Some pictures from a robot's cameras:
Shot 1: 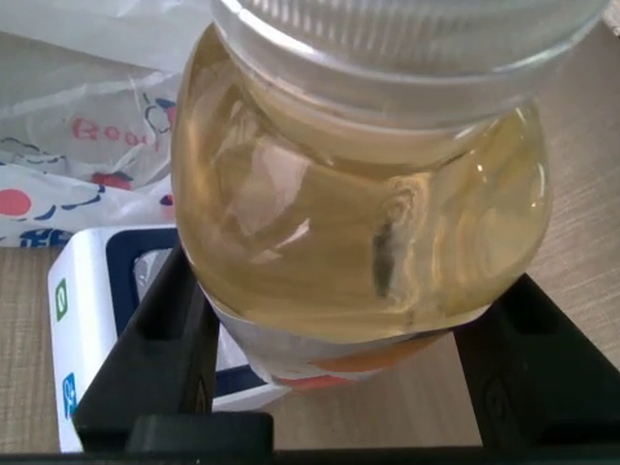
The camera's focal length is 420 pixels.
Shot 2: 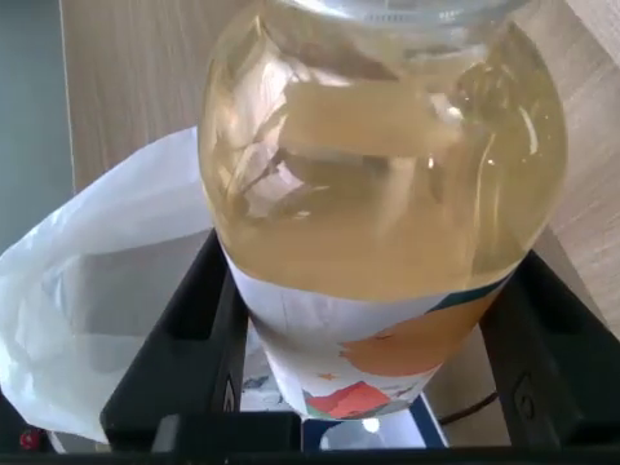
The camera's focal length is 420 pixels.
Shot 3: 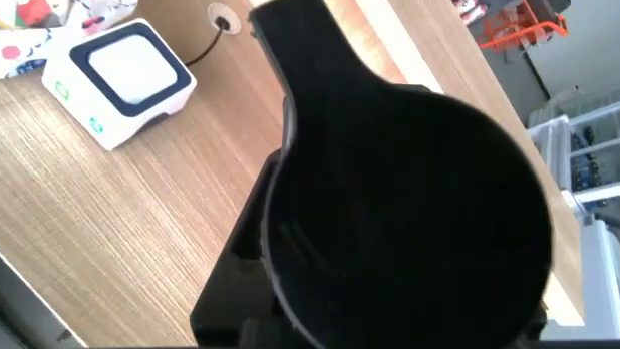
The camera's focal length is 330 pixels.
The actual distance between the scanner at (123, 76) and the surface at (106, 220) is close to 14.6 centimeters.
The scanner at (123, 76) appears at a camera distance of 32.6 centimeters.
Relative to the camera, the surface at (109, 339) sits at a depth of 30.4 centimeters.
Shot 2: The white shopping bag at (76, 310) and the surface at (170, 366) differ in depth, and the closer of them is the surface at (170, 366).
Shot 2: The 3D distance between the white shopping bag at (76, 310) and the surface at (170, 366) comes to 30.9 centimeters.
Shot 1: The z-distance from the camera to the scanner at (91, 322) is 17.5 centimeters.
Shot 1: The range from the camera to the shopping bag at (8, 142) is 24.0 centimeters.
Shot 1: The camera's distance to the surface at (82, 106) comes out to 27.7 centimeters.
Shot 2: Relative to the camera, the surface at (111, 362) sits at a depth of 31.8 centimeters.
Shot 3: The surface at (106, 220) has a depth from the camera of 33.1 centimeters.
